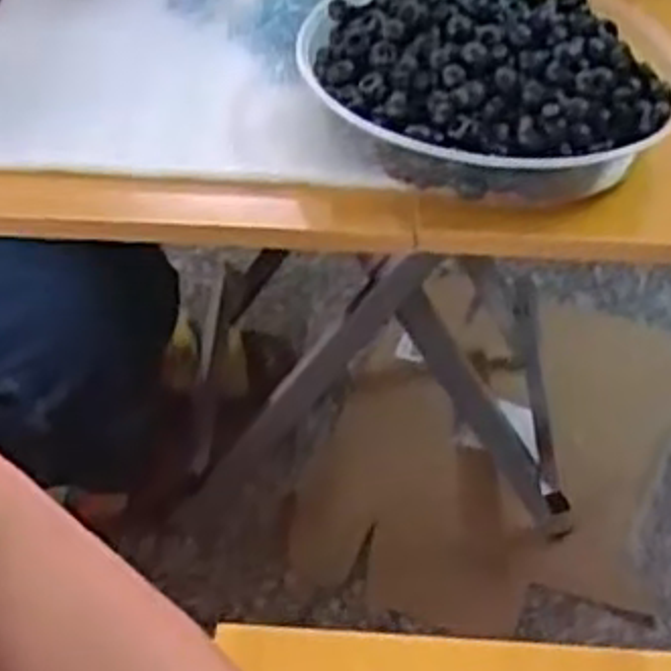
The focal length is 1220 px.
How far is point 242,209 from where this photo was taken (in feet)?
2.317

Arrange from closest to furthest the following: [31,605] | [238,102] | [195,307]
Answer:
[31,605], [238,102], [195,307]

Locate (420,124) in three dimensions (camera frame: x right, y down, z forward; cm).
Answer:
(4.7, -11.8, 67.8)

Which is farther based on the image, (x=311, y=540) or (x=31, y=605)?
(x=311, y=540)

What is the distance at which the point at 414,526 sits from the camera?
1170mm

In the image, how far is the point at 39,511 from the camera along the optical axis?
0.376 meters

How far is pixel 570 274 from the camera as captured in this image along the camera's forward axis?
1.470m

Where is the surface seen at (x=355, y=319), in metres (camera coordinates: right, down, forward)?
(0.016, -0.013, 0.970)

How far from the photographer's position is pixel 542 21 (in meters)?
0.742

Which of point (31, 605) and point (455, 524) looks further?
point (455, 524)

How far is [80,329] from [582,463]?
0.585 m

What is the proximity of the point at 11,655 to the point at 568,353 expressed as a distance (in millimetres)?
1043

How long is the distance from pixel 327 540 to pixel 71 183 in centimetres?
56.4

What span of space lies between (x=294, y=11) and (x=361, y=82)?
0.426 ft

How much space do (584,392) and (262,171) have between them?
67.2cm

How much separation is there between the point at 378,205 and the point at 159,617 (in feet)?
1.273

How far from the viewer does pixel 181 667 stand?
13.97 inches

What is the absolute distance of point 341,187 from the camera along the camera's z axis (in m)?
0.708

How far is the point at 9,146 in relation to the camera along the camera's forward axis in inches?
29.80

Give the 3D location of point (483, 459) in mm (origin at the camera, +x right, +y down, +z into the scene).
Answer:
(143, 119, 1203)

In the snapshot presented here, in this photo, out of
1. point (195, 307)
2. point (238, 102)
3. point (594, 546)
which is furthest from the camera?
point (195, 307)

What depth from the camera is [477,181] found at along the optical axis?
2.210ft
